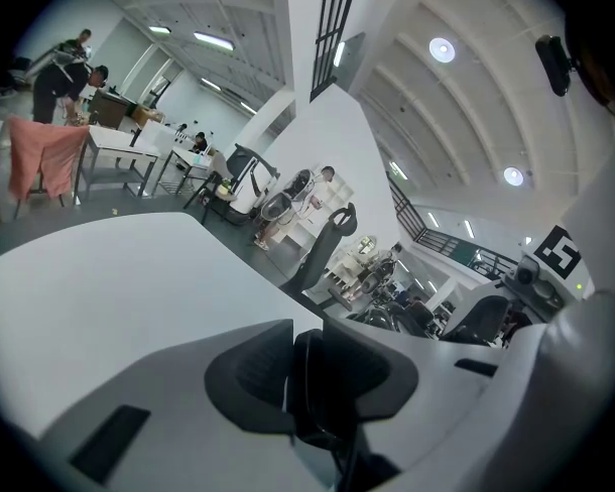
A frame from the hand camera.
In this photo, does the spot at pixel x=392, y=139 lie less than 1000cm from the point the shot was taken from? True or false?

true

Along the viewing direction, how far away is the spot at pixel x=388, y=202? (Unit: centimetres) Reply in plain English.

Seen from the camera, the spot at pixel x=388, y=202 lies at a depth of 351.8cm.

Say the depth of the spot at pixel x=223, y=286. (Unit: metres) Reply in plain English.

The range from the camera to the spot at pixel x=223, y=286 is 0.312m.

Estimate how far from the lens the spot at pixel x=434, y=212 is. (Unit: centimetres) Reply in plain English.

The spot at pixel x=434, y=212 has a depth from the camera of 618.0cm.

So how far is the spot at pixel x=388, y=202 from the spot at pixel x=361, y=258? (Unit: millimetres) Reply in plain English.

Going straight from the spot at pixel x=388, y=202 to the spot at pixel x=361, y=258 covers 1616mm.

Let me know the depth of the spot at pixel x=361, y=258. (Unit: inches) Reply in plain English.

The z-distance from the camera to the spot at pixel x=361, y=258 is 152.6in.

